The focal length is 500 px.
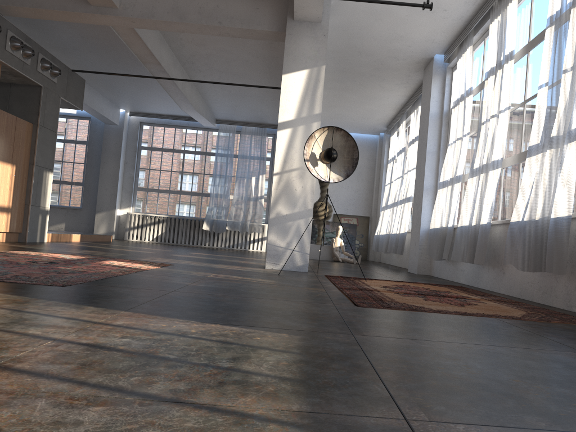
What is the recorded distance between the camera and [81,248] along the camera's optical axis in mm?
7946

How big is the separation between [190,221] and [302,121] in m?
9.29

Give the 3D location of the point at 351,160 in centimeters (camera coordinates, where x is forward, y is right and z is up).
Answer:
(646, 55, 86)

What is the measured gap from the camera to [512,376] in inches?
68.9

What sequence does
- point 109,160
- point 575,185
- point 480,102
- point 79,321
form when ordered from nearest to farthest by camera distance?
point 79,321 → point 575,185 → point 480,102 → point 109,160

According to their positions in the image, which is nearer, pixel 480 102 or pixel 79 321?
pixel 79 321

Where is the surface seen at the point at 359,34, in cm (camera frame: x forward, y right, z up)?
(837, 84, 324)

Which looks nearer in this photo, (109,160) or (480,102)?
(480,102)

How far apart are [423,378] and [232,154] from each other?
14.5m

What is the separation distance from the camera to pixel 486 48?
7402 millimetres

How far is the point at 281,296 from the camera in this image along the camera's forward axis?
3611 millimetres

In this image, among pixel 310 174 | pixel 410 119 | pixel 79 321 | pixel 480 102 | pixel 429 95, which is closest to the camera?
pixel 79 321

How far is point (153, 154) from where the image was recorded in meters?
15.7

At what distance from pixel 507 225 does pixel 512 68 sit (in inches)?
76.4

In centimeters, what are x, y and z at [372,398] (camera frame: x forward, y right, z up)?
(136, 17, -47)

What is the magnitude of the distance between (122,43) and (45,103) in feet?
6.51

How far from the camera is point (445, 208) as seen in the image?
8.08 metres

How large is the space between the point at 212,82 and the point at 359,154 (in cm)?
714

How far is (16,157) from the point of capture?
818 centimetres

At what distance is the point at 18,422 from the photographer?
3.29ft

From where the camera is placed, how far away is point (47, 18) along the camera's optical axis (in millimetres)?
7294

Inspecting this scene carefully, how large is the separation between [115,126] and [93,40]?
19.5ft

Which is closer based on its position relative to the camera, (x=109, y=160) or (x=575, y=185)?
(x=575, y=185)
